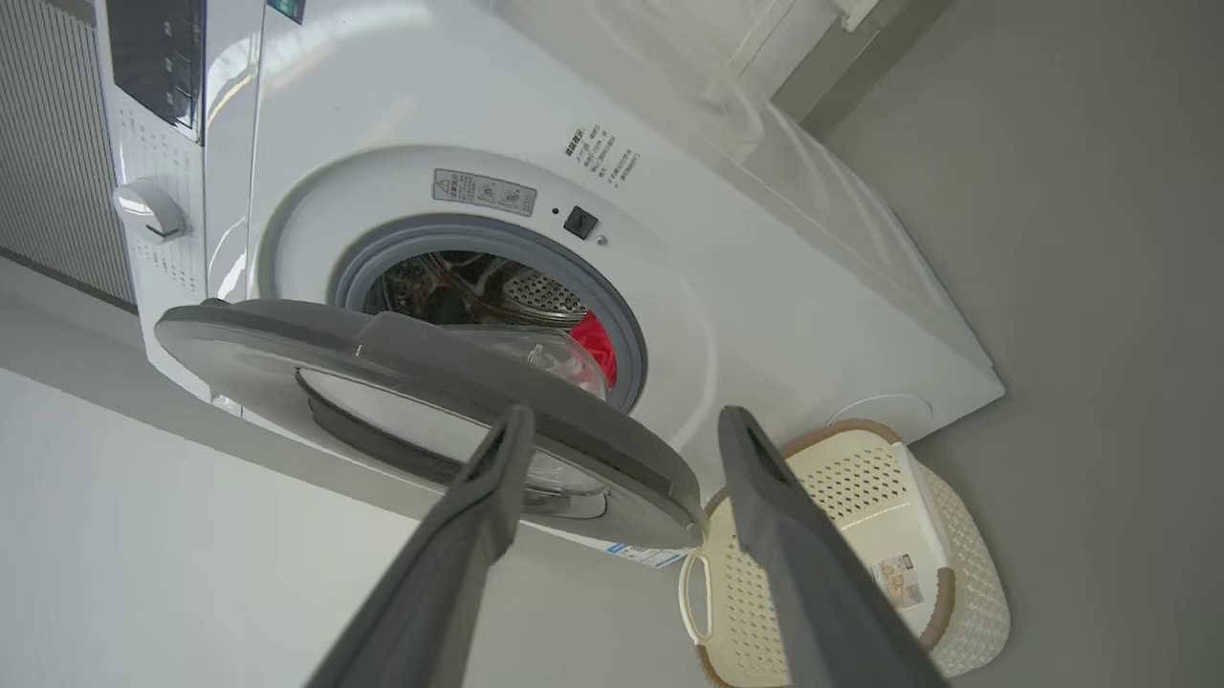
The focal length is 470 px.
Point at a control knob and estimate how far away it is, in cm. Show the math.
Pixel: (148, 211)
Endpoints: (134, 181), (164, 241)
Span in the image = √((164 - 134)² + (241 - 181)²) = 67 px
True span ≈ 5.2 cm
Depth = focal length × true span / span in the image = 470 × 5.2 / 67 = 36.5 cm
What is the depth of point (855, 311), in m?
0.41
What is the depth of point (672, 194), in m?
0.35
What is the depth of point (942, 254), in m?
0.65
